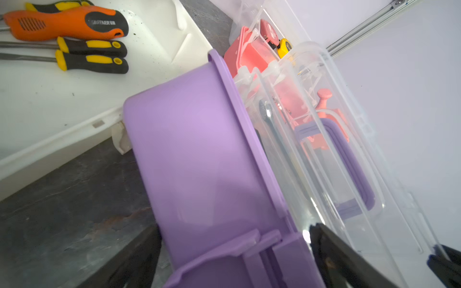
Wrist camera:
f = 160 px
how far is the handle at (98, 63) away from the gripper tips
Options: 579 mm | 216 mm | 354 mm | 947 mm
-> 216 mm
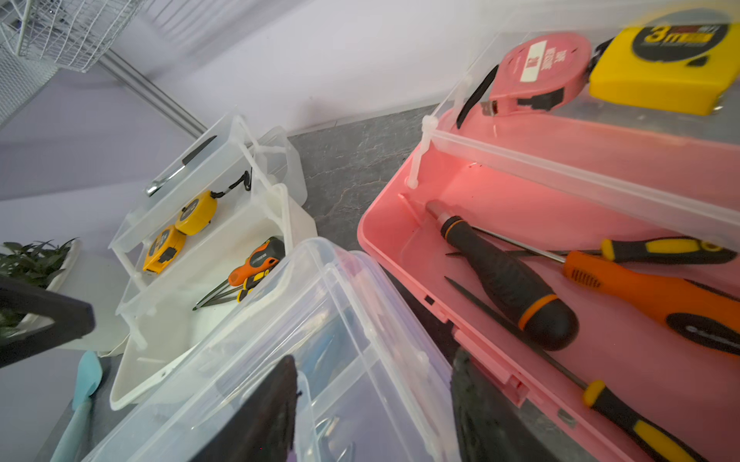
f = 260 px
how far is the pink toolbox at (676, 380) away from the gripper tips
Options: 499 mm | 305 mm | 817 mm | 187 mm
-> 187 mm
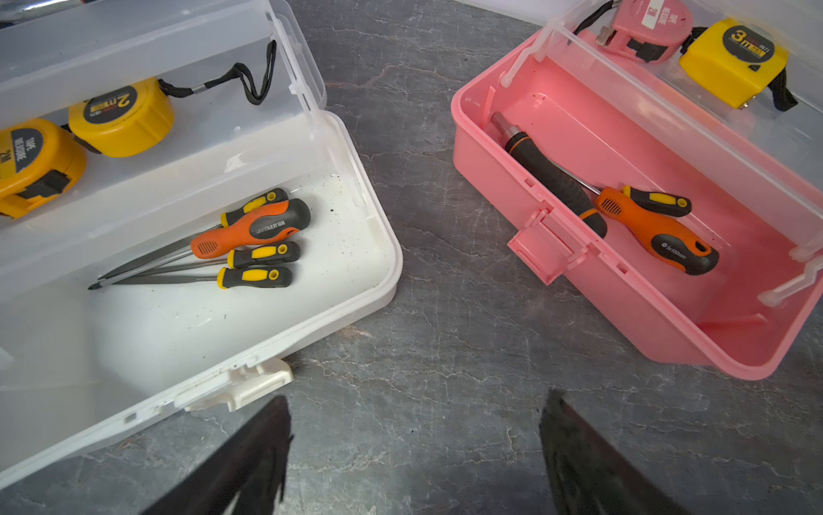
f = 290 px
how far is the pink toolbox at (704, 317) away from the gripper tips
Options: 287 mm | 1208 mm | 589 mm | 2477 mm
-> 287 mm
